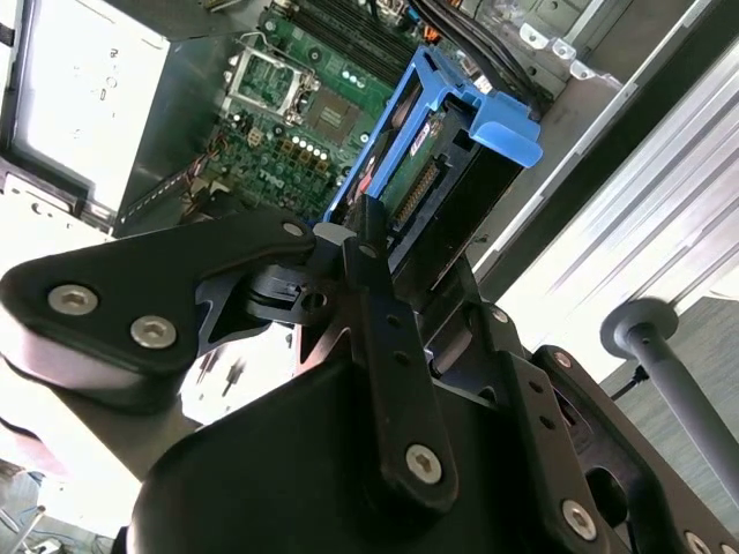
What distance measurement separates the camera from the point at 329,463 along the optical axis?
6.6 centimetres

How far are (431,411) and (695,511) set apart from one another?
2.25 inches

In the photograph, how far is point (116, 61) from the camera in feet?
0.891

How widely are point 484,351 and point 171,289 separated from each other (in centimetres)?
7.1

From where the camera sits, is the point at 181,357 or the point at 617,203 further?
the point at 617,203

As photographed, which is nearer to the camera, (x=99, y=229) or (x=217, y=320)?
(x=217, y=320)

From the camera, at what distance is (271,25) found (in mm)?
378

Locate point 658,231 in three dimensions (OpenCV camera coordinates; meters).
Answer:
(0.293, -0.043, 0.457)

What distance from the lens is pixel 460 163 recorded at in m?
0.132

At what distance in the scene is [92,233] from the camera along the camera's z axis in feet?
1.043

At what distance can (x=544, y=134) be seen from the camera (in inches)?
14.91

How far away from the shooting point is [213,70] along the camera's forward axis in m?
0.353

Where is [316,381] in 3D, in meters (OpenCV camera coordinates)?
(-0.009, 0.018, 0.078)

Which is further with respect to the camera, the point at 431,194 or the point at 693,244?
the point at 693,244

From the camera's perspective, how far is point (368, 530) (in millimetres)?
60

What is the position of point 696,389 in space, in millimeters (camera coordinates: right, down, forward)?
(319, 112, 438)

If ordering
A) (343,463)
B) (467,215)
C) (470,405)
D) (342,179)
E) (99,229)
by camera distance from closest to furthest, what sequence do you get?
1. (343,463)
2. (470,405)
3. (467,215)
4. (99,229)
5. (342,179)

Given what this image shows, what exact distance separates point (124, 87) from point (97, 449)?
0.280 metres

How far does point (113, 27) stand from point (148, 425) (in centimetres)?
27.9

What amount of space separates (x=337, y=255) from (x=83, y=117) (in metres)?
0.263

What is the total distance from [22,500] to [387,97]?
2.759 meters

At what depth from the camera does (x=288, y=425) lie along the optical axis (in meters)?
0.068

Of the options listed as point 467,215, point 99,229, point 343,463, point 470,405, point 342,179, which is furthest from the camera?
point 342,179
